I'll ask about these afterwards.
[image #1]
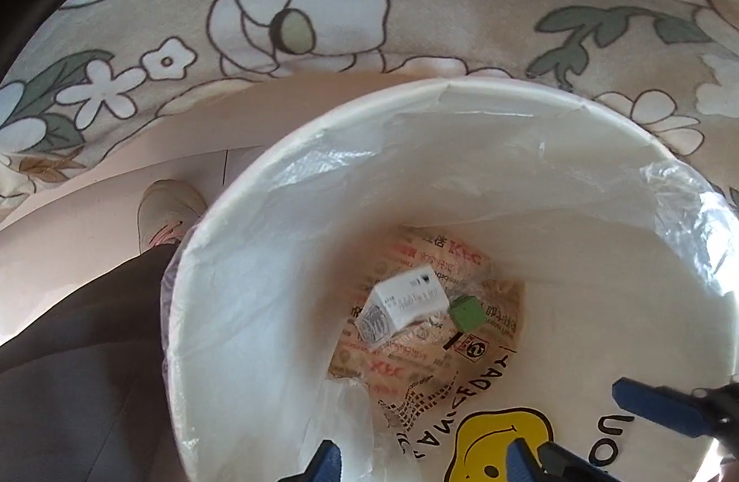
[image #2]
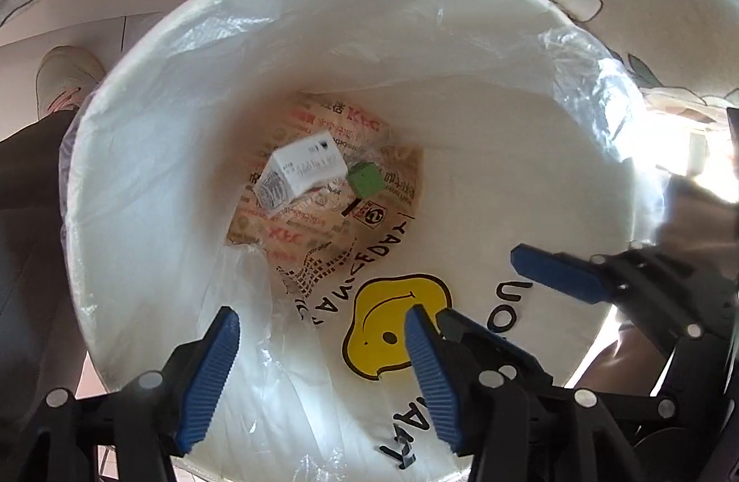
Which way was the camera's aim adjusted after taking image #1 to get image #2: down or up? down
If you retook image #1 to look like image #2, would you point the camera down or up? down
